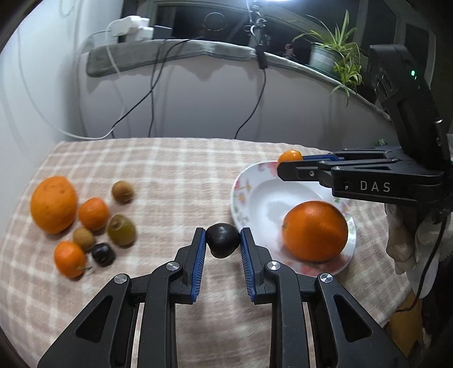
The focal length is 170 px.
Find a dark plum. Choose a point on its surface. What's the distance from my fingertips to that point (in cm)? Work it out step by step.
Where the fingertips would meet: pixel (223, 233), depth: about 13.1 cm
Dark plum: pixel (223, 240), depth: about 11.4 cm
Forward = object depth - fingertip depth = 11.4 - 13.1 = -1.7 cm
Right of the fingertips: about 0.0 cm
Down from the fingertips: about 0.0 cm
Distance = sqrt(forward^2 + right^2 + down^2) = sqrt((-1.7)^2 + 0.0^2 + 0.0^2) = 1.7 cm
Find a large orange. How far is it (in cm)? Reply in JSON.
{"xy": [315, 231], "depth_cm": 14.1}
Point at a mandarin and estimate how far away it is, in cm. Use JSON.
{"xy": [290, 156], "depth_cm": 15.9}
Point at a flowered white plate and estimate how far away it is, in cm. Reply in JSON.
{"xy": [255, 181], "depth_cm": 22.9}
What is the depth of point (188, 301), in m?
0.064
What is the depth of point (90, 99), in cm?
32.7
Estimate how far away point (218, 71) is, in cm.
36.4
